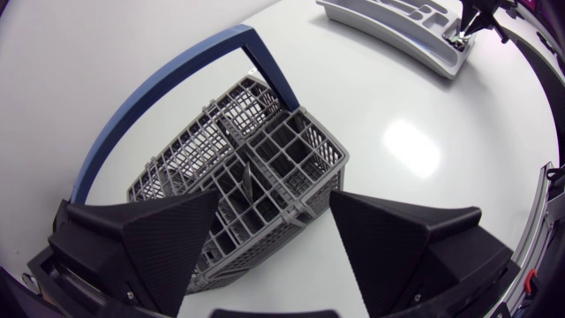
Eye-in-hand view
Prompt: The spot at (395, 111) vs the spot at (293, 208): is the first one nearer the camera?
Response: No

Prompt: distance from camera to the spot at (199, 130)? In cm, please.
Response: ~20.4 cm

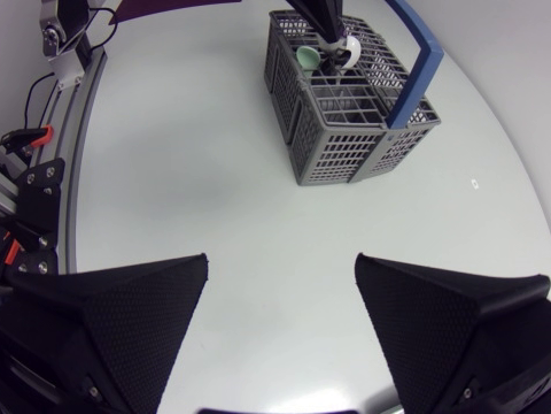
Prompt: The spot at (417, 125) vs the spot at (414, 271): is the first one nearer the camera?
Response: No

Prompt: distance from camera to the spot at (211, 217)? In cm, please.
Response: ~29.0 cm

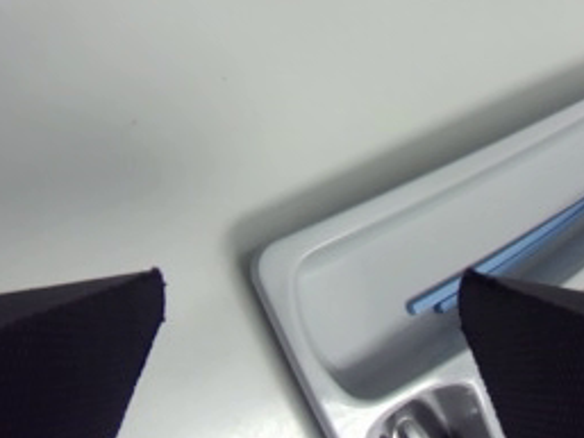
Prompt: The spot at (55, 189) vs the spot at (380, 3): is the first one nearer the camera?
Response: Yes

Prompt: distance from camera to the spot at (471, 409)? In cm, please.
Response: ~23.2 cm

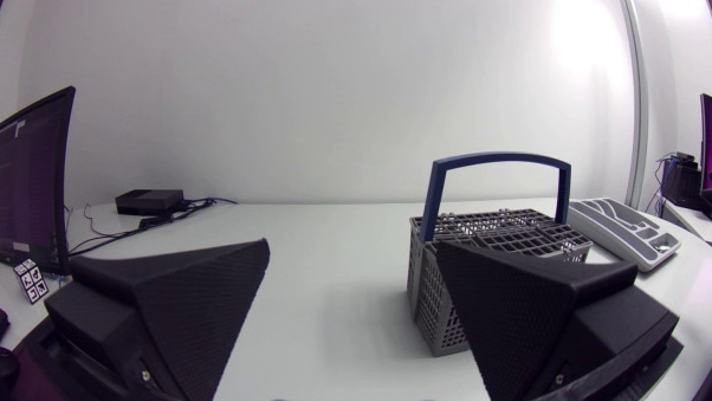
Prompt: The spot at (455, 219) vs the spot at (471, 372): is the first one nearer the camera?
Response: No

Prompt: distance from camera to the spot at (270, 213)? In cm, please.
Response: ~71.8 cm

